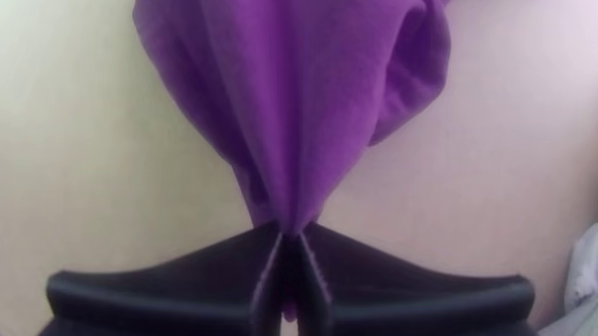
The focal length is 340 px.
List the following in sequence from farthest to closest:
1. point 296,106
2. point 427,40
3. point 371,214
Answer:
1. point 371,214
2. point 427,40
3. point 296,106

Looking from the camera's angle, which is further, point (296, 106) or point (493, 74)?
point (493, 74)

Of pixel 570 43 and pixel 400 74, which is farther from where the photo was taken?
pixel 570 43

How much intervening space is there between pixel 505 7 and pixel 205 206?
22.4 centimetres

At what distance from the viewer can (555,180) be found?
18.7 centimetres

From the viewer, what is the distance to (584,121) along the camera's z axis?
0.19m

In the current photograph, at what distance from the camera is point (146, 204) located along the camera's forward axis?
16.1 cm

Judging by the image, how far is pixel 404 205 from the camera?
17.5 centimetres

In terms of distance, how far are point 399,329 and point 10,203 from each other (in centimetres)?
21.6

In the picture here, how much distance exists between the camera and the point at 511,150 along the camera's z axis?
0.18m

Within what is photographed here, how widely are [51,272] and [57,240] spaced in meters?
0.02

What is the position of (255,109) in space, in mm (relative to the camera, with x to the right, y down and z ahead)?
(-14, -19, 113)

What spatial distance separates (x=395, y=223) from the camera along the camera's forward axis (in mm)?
175

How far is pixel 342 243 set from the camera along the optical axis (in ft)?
0.26

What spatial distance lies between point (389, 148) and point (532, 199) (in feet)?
0.36

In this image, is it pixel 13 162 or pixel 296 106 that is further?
pixel 13 162

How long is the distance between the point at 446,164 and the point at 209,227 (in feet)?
0.42

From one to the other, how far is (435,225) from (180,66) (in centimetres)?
15.1

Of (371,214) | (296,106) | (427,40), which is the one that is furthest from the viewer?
(371,214)

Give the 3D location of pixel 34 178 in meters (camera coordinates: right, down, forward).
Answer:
(-0.150, 0.010, 0.153)

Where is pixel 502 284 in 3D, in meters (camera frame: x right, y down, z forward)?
(0.028, 0.017, 0.040)

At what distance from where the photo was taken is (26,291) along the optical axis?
0.500 feet

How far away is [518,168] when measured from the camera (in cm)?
18.3
